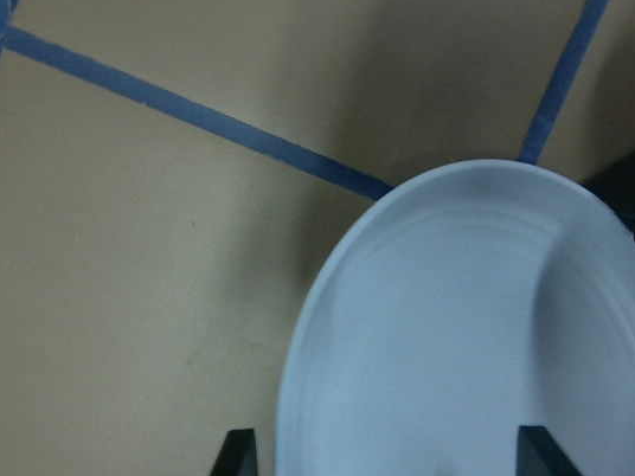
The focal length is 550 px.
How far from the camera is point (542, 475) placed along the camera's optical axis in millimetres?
127

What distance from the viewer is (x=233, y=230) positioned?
247 mm

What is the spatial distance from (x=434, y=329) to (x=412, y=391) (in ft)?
0.09

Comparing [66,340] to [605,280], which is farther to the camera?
[66,340]

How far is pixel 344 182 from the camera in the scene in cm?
24.4

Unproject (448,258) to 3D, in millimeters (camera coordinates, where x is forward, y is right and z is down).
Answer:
(226, 55, 9)

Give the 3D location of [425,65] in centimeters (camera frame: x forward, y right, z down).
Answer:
(24.3, 4.8, -7.7)

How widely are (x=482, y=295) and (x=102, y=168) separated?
0.569 ft

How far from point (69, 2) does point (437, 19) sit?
0.517 feet

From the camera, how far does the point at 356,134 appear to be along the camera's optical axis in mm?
243

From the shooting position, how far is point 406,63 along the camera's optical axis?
24.3 centimetres

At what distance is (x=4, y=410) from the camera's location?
0.820 ft

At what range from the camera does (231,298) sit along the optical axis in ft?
0.82

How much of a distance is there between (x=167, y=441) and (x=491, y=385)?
148 millimetres

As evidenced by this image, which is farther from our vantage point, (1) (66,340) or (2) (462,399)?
(1) (66,340)

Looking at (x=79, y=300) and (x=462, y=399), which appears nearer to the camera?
(x=462, y=399)

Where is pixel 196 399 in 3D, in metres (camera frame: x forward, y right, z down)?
(0.253, -0.056, 0.074)

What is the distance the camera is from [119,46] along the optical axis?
24.0 centimetres

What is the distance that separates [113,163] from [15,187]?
4.3 centimetres

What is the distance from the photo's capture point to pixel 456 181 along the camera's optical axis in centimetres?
21.0

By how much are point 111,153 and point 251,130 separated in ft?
0.20
